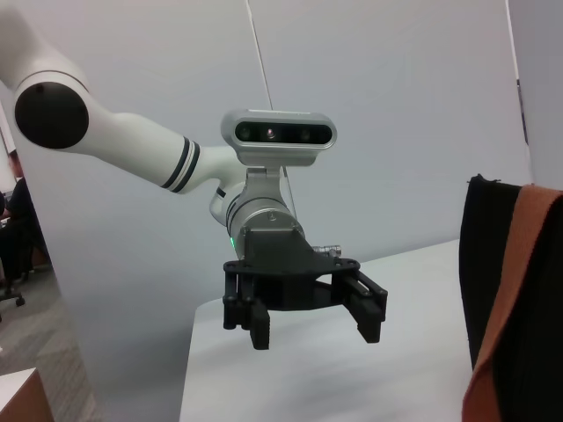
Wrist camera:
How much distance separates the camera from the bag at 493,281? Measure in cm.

roughly 32.0 cm

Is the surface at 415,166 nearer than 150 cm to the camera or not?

yes

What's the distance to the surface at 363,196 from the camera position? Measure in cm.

roughly 87.3 cm

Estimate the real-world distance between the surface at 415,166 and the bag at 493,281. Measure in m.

roughly 0.573 m

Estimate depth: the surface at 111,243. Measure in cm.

roughly 84.5 cm

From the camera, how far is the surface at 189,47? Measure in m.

roughly 0.805 m

